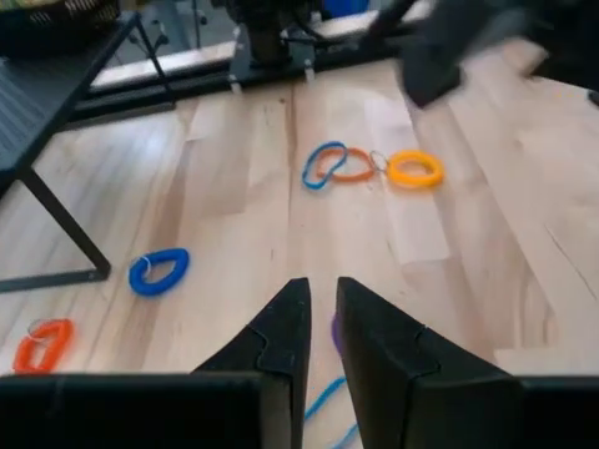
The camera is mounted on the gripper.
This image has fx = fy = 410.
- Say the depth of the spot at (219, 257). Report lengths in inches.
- about 14.5 inches
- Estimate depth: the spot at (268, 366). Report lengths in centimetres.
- about 6.1 centimetres
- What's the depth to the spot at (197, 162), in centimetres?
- about 48.4 centimetres
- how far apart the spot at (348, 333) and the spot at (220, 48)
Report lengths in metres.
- about 0.706 metres
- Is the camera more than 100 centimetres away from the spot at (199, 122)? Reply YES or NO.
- NO
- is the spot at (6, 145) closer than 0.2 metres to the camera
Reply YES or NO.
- NO
